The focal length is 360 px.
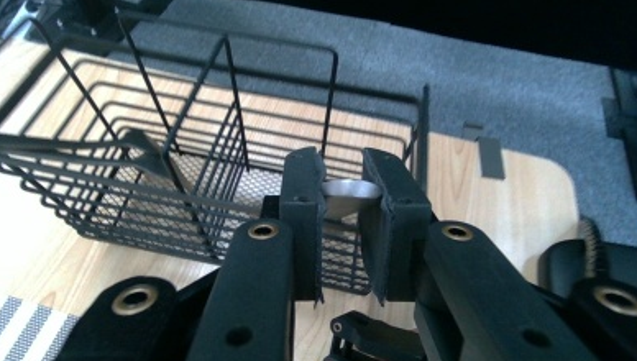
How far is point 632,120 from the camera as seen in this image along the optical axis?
1.294 metres

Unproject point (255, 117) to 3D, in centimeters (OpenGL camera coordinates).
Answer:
(-5.9, 5.9, -33.1)

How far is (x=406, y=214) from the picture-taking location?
8.3cm

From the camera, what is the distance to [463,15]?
2.960 ft

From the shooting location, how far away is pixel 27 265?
255 millimetres

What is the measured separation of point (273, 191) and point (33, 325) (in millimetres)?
186

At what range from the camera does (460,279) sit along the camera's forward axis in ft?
0.207

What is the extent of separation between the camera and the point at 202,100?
313 mm

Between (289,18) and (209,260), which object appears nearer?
(209,260)

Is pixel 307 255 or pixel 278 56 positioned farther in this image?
pixel 278 56

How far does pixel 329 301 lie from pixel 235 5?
5.033 feet

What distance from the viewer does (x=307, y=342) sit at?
0.239 metres

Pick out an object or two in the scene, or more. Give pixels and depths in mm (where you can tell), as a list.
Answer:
- metal utensil [347,191]: 94 mm
- wire basket [173,135]

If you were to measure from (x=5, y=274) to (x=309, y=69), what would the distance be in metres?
1.126

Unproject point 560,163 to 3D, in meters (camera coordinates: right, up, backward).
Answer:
(0.810, 0.058, -1.188)

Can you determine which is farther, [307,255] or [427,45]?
[427,45]

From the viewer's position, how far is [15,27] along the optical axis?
1237 mm

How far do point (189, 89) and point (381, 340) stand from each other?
286 mm
